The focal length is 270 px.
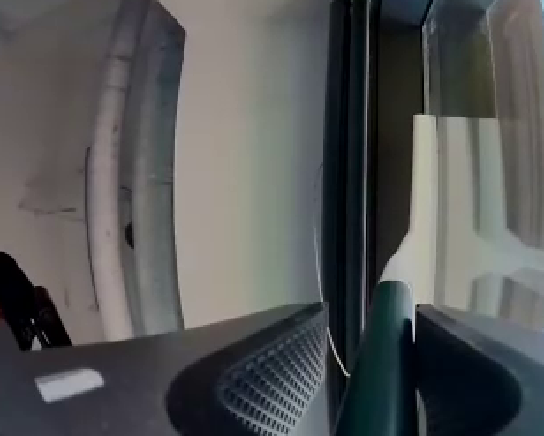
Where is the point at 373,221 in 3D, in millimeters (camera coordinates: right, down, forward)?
(89, 5, 230)

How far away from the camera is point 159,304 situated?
0.742 meters

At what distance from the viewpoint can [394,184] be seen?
0.229 m

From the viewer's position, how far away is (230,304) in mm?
432

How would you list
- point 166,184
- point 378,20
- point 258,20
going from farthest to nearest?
point 166,184
point 258,20
point 378,20

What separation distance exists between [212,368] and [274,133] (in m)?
0.347

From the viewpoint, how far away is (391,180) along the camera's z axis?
0.229m

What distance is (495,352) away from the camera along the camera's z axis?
2.06 inches

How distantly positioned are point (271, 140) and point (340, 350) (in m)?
0.281

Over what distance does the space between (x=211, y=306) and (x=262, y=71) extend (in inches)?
14.37

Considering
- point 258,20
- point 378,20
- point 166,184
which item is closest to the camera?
point 378,20

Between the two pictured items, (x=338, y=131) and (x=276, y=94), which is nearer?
(x=338, y=131)

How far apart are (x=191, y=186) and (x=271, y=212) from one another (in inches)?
5.24

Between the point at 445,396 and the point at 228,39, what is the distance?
1.575 ft

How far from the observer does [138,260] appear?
2.457 ft

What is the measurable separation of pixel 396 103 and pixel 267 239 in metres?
0.256

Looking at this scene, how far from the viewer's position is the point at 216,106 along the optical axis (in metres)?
0.404

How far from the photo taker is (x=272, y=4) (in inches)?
12.09

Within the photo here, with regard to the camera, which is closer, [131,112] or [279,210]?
[279,210]

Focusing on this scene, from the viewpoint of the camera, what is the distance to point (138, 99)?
715 millimetres

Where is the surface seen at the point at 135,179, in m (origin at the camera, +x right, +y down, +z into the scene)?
(-0.366, -0.092, 0.730)

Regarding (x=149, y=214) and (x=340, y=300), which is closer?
(x=340, y=300)

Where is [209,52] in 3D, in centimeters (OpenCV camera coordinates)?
(-11.5, -25.4, 39.8)
